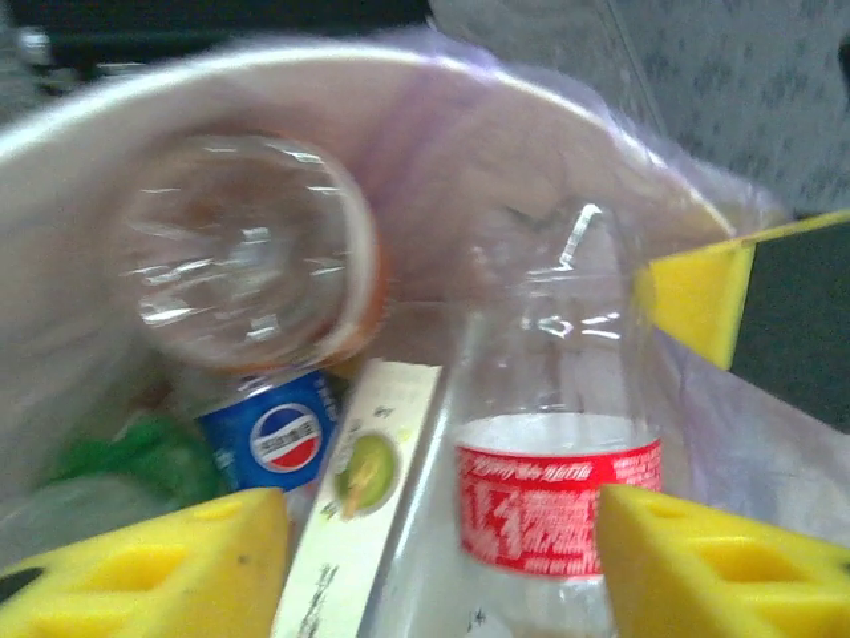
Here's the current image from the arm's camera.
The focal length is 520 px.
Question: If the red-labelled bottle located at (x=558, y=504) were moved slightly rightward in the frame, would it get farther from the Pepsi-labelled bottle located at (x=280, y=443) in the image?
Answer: Yes

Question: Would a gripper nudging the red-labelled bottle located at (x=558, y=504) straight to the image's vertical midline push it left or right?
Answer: Left

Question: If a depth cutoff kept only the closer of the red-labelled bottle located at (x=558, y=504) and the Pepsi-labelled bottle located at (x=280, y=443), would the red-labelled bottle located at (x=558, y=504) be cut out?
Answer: No

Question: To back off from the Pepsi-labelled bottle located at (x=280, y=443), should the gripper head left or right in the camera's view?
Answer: Right

